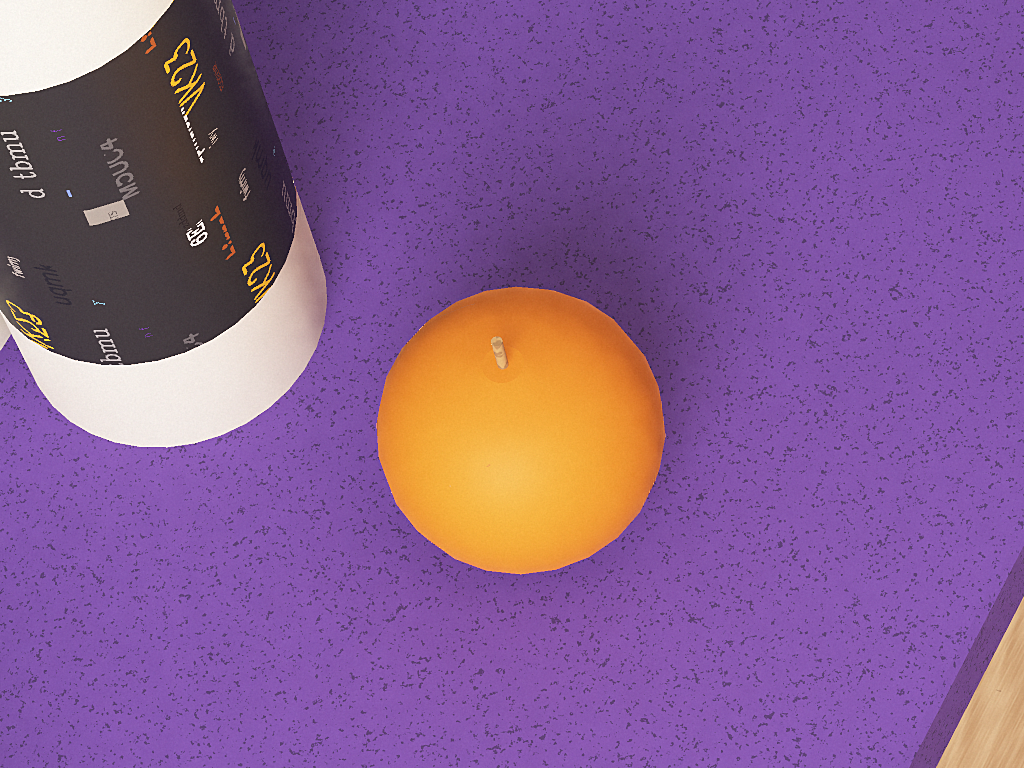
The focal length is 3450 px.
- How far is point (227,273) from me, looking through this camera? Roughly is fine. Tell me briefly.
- It's about 0.78m away.
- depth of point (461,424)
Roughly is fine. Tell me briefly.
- The depth is 0.76m.
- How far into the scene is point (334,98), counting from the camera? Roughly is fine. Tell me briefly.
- Point (334,98) sits about 0.87m away.
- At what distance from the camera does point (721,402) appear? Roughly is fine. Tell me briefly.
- Somewhere near 0.81m.
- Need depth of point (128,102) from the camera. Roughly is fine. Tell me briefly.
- The camera is 0.71m from point (128,102).
